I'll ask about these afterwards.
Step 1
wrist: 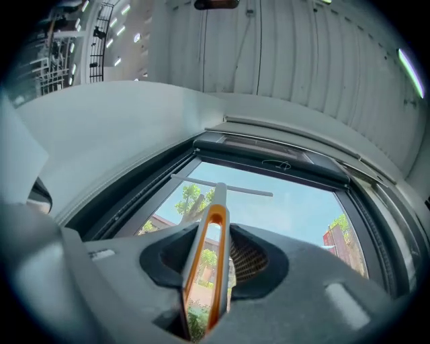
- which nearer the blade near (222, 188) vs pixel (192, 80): blade near (222, 188)
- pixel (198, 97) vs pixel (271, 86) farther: pixel (271, 86)
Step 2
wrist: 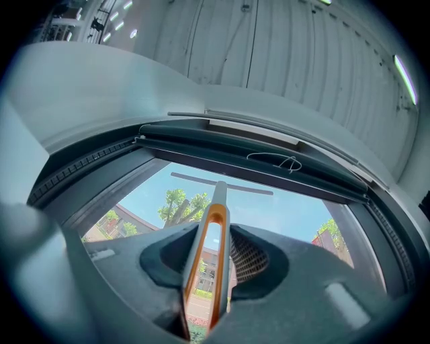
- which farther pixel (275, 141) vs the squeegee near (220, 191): pixel (275, 141)
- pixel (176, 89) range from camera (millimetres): 397
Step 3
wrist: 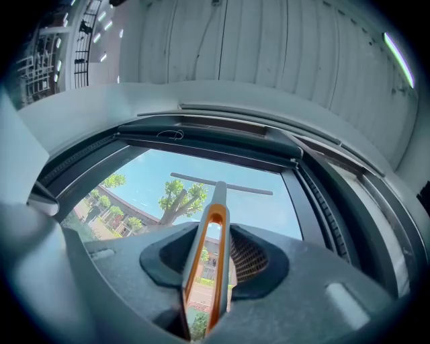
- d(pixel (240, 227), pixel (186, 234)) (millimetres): 46
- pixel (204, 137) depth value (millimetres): 313
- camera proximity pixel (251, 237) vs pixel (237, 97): pixel (251, 237)
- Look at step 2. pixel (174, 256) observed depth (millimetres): 63
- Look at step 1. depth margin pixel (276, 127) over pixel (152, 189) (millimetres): 647
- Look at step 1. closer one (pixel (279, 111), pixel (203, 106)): pixel (203, 106)
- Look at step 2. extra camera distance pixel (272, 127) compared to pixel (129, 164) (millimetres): 88
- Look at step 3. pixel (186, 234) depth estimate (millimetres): 74
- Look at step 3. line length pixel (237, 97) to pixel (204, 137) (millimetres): 865
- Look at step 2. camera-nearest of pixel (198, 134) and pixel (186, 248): pixel (186, 248)
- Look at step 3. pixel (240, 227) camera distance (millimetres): 83
